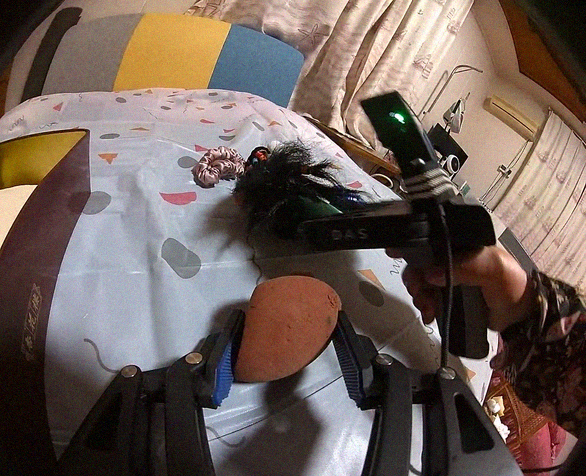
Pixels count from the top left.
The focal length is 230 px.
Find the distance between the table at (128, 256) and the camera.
~11.2 cm
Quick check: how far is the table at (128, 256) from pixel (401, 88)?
~163.2 cm
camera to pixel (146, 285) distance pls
~10.7 cm
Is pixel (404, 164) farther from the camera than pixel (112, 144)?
no
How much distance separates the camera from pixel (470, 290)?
~12.2 cm
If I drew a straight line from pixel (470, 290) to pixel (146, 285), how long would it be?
~21.1 cm
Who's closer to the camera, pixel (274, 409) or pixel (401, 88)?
pixel (274, 409)
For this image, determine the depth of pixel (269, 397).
~9.5 cm
